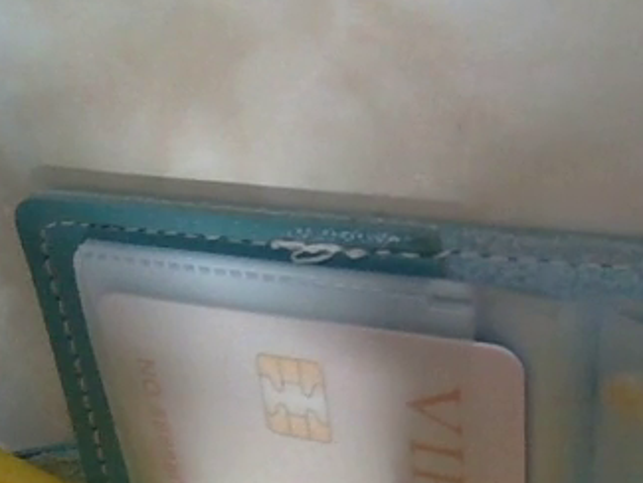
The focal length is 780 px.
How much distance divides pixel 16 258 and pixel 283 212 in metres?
0.047

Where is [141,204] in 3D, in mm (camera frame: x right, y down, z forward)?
(-22, -4, 99)

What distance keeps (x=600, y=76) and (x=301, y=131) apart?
32 millimetres

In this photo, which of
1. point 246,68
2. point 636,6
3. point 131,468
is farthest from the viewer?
point 131,468

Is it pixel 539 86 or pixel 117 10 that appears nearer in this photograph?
pixel 539 86

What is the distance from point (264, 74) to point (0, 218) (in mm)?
50

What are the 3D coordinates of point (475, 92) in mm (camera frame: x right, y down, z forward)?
(15, -14, 74)

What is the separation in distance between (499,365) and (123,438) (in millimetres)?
58

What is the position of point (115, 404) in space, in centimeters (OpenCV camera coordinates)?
(-2.8, 2.2, 10.9)

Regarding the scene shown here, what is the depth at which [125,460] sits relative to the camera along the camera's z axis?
0.370ft

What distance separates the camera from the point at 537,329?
7.5 cm

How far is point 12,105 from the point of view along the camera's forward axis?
10.5 centimetres

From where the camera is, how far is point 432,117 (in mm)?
77

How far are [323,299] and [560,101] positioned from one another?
0.033 metres

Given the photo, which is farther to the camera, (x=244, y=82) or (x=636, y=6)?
(x=244, y=82)

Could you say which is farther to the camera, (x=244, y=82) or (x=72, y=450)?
(x=72, y=450)

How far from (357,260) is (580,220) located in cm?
2.4

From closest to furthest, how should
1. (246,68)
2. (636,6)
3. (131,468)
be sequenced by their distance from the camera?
1. (636,6)
2. (246,68)
3. (131,468)

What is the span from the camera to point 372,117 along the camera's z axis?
0.263 ft

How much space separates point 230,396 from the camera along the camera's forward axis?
0.097 m

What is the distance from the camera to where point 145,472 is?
11.1cm

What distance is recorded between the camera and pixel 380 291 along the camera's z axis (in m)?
0.082

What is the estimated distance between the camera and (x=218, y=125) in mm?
90
